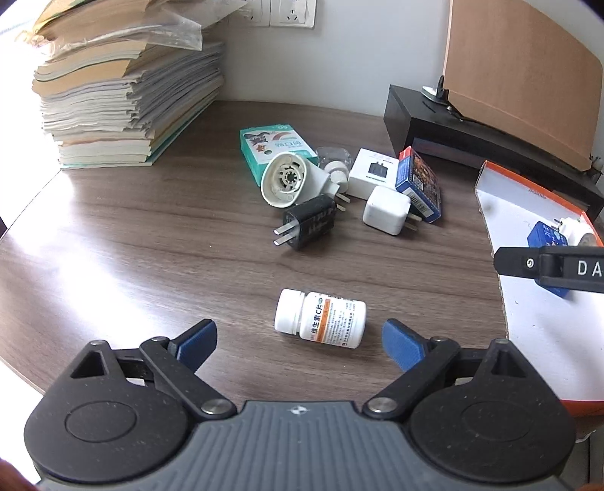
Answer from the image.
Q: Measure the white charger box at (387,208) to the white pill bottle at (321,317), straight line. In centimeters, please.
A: ~13.8 centimeters
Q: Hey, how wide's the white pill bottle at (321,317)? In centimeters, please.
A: ~3.2 centimeters
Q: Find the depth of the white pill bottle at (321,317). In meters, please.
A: ~0.174 meters
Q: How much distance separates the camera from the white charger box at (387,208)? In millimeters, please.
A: ~257 millimeters
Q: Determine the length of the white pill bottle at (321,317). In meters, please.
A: ~0.057 meters
